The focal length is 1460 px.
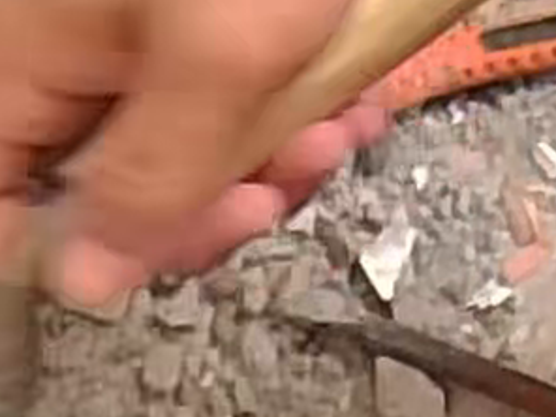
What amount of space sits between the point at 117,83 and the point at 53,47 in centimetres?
1.6

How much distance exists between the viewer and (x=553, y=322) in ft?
2.14

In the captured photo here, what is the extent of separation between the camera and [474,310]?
0.66 m

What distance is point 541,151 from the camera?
69.2cm

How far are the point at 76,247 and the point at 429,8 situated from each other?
0.09 metres

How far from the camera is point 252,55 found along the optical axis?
0.27 meters

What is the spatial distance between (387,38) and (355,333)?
1.134 ft

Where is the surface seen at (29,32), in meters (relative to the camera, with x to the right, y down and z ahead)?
(-0.047, -0.034, 0.283)

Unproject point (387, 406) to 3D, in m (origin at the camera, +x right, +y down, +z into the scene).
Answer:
(0.048, 0.086, 0.640)

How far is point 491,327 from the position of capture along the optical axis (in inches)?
25.69

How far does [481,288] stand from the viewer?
2.167 feet

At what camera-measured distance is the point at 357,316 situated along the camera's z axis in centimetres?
65.3

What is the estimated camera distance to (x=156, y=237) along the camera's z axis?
0.29m

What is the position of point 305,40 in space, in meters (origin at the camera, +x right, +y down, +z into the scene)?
(0.005, -0.032, 0.279)

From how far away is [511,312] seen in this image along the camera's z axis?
0.65 metres
